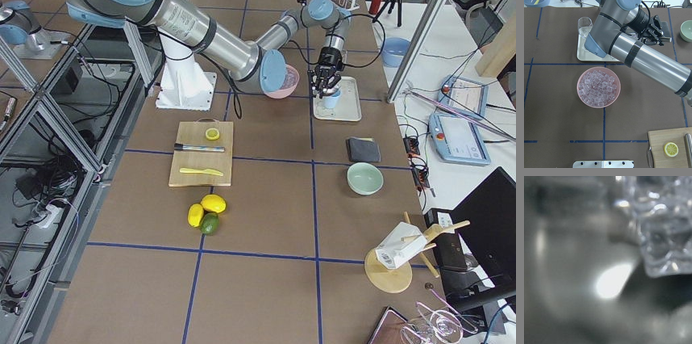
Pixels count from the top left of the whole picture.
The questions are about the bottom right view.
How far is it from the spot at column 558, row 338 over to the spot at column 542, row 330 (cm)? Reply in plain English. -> As the crow flies, the spot at column 558, row 338 to the spot at column 542, row 330 is 1.1 centimeters.
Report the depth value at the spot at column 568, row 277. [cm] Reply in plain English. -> From the lens, the spot at column 568, row 277 is about 19.3 centimeters away.
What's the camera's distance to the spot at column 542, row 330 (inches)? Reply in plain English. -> Along the camera's viewing axis, the spot at column 542, row 330 is 7.1 inches out.
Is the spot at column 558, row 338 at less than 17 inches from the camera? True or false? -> true
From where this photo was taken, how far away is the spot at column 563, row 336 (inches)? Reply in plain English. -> In camera coordinates, the spot at column 563, row 336 has a depth of 7.3 inches.
